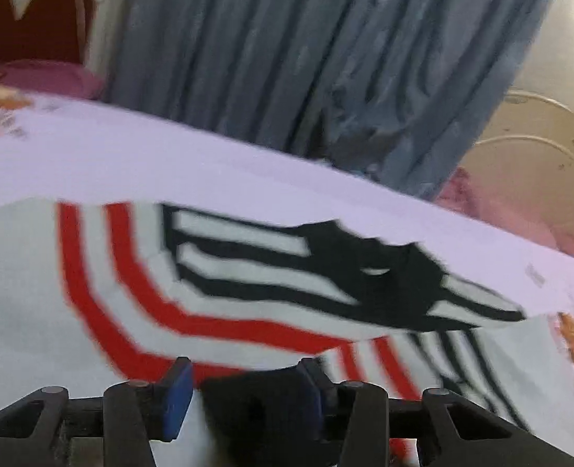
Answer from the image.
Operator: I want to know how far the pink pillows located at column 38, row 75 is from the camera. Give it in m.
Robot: 1.16 m
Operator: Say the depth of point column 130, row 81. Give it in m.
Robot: 1.31 m
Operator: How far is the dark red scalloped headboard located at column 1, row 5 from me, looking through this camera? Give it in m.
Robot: 1.05 m
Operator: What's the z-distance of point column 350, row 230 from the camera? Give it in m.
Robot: 0.38 m
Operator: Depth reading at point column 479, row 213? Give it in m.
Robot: 1.48 m
